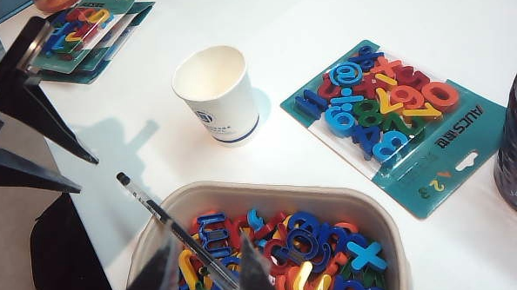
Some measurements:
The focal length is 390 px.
- what is distance of the pen container located at (332, 205) to the camera
Tell me briefly.
- About 29.0cm.
- If we only count the gripper's forward direction, how far is the paper cup from the fingertips? Tell me briefly.
- 28.7cm ahead.
- Am I to the right of the pen container located at (332, 205), meaning I should slide left?
- no
